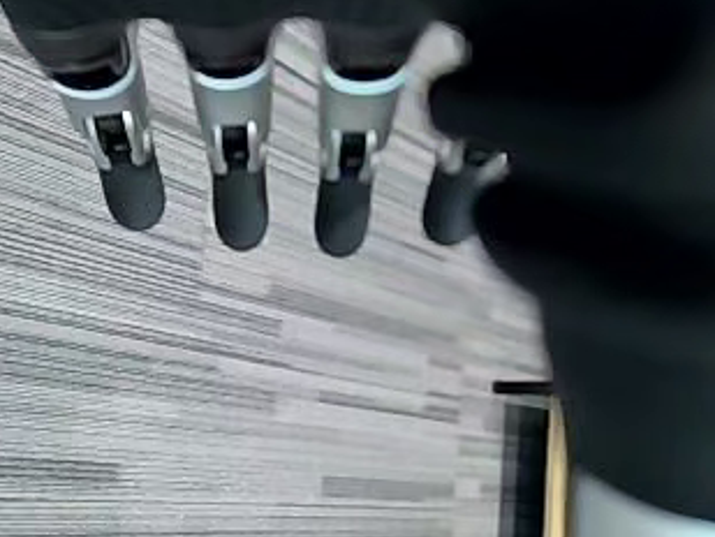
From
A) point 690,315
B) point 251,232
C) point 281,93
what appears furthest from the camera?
point 281,93

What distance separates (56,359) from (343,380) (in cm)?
39.7

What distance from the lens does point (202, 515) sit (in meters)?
0.787

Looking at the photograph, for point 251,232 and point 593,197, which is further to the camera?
point 251,232

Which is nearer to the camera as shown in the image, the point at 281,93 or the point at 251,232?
the point at 251,232

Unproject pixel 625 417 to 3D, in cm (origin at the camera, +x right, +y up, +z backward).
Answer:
(1.8, -1.0, -4.7)

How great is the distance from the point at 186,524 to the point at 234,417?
13.2 centimetres

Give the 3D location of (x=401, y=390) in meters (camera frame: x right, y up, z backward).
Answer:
(0.067, -0.183, -1.063)

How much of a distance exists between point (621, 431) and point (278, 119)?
92.1 cm

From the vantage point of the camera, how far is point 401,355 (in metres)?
1.071

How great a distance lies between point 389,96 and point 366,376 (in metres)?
0.898

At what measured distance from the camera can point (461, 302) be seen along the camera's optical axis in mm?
1197

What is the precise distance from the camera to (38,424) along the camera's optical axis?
669mm

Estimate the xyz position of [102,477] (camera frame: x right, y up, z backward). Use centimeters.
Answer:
(-25.7, -21.2, -70.9)

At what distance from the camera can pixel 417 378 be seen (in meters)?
1.094

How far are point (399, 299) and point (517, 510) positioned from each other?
48.1 cm

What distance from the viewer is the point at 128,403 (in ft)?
2.426

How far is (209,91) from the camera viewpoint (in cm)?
14.5

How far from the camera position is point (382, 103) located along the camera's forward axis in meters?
0.132

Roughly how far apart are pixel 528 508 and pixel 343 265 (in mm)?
623

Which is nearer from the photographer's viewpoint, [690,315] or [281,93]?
[690,315]

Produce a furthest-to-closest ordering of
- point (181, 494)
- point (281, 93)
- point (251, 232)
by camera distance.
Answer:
point (281, 93) → point (181, 494) → point (251, 232)

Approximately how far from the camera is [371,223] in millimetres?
1051
